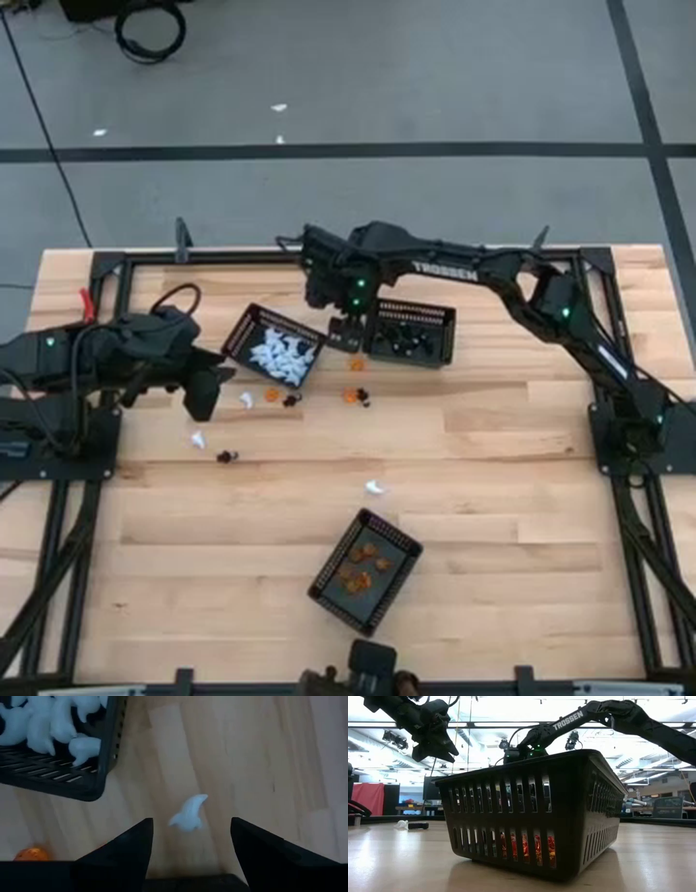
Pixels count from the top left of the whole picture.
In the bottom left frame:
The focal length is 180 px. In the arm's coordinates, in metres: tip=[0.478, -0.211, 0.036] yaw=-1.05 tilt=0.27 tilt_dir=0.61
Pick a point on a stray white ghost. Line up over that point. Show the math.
Stray white ghost: at (189, 813)
Going straight down, the gripper lands at: (190, 814)
Offset right in the image ≈ -0.001 m
Offset up in the image ≈ 0.000 m
Image right, in the arm's axes = (cos(yaw), sin(yaw)) = (cos(-1.05), sin(-1.05)) = (0.498, -0.867)
Image up, in the arm's axes = (-sin(yaw), cos(yaw)) = (0.867, 0.498)
Move = offset right × image right + offset up × image up = -0.001 × (0.498, -0.867) + 0.000 × (0.867, 0.498) = (0.000, 0.001) m
New position = tip + move = (0.478, -0.211) + (0.000, 0.001) = (0.478, -0.210) m
Length of the move = √(0.000² + 0.001²) = 0.001 m
Lined up already (within 0.02 m)? 0.001 < 0.02, so yes
